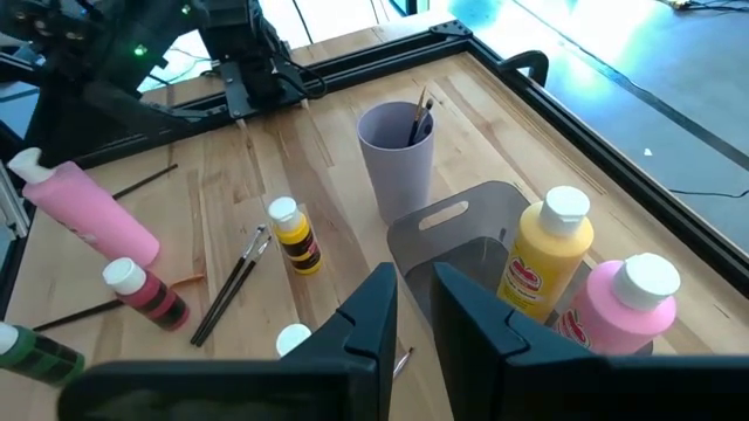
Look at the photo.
Teleop check — nudging the hand 40 centimetres forward, would it still be short of the purple cup? Reply YES or NO. Answer: NO.
Would you say the yellow bottle is left or right of the gripper? Answer: Right.
how far ahead along the gripper direction is the yellow bottle Answer: 13.4 centimetres.
Within 4.2 centimetres, is the end effector aimed at the purple cup? Reply YES or NO. Answer: YES.
